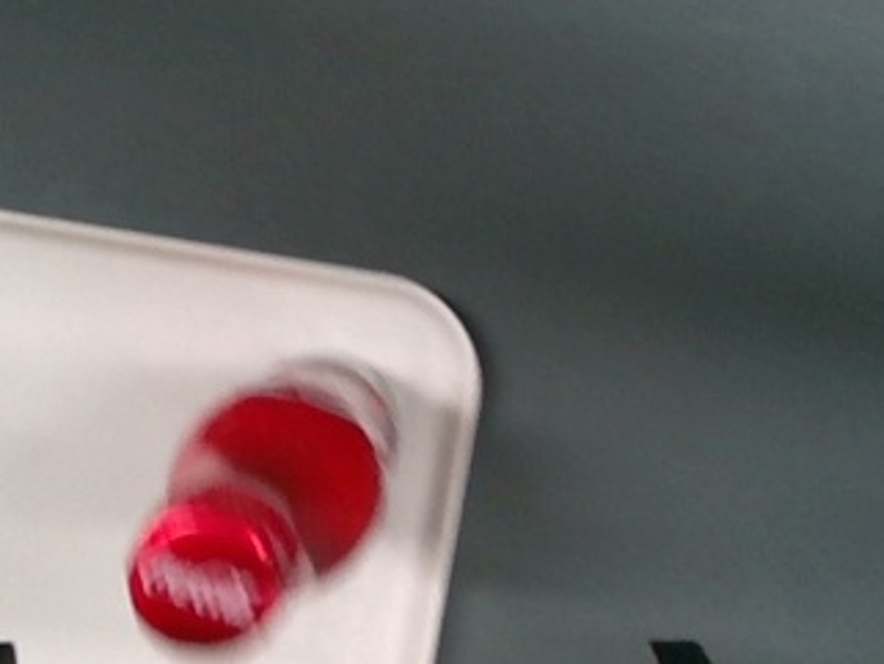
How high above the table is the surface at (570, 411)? 0 cm.
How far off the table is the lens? 37 cm.
